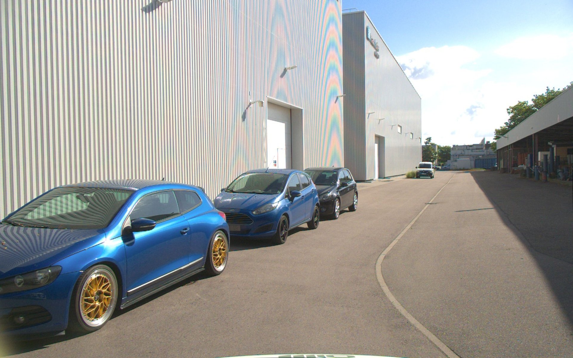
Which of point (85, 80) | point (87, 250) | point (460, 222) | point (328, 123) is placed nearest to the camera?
point (87, 250)

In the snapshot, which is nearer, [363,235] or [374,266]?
[374,266]

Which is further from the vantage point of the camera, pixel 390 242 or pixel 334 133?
pixel 334 133

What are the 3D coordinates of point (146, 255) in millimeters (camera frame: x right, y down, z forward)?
(-1604, 834, 5329)

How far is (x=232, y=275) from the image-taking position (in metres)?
7.08

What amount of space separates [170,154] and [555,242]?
1013 centimetres

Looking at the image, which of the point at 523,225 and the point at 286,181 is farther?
the point at 523,225

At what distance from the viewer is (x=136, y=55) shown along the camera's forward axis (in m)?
12.8

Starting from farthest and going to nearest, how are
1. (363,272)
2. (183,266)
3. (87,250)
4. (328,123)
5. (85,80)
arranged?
(328,123) > (85,80) > (363,272) > (183,266) > (87,250)

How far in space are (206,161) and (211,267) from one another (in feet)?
31.9

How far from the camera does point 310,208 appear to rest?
11615mm

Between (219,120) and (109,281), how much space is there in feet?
41.8

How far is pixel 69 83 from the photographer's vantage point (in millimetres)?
10634

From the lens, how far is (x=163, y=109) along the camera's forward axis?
14.0m

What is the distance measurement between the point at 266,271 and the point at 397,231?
17.9 ft

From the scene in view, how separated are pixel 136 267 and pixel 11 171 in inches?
221

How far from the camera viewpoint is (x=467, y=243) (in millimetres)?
9202

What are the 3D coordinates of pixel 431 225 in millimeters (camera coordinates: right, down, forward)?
(3684, 1250, 12665)

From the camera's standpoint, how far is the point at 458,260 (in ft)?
25.5

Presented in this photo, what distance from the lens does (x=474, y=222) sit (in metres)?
12.7

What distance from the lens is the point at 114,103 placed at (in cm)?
1201

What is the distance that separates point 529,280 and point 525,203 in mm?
12400

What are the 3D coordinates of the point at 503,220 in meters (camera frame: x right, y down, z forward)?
(5.63, 1.12, 12.79)
